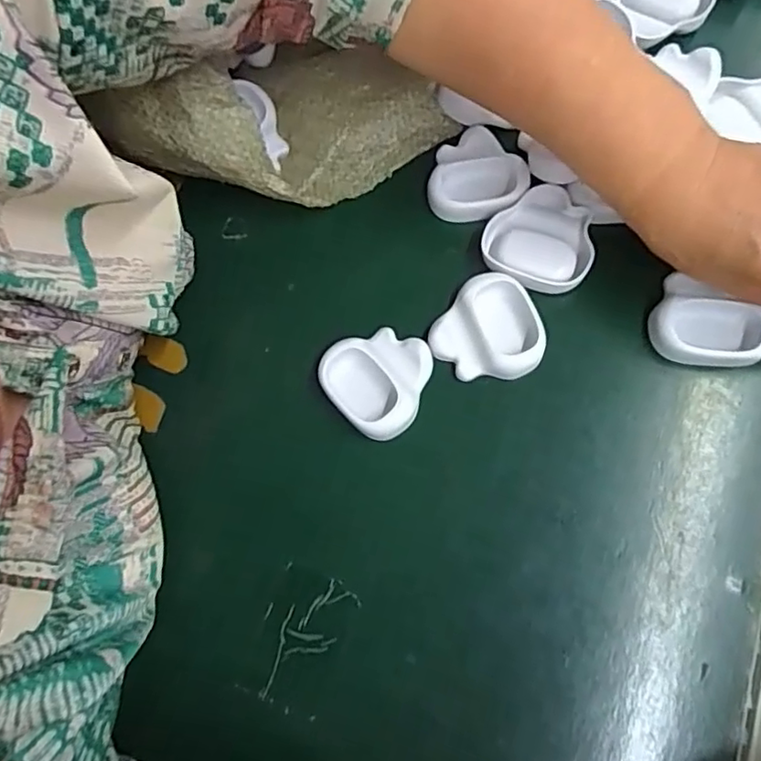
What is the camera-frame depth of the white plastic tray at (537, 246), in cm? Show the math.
Edge pixels: (480, 246), (594, 246)
Actual size across the line of sight ≈ 6.8 cm
Apparent size = 594 − 480 = 114 px
Focal length ≈ 590 px
Distance = focal length × actual size ÷ apparent size = 590 × 6.8 ÷ 114 = 35.2 cm
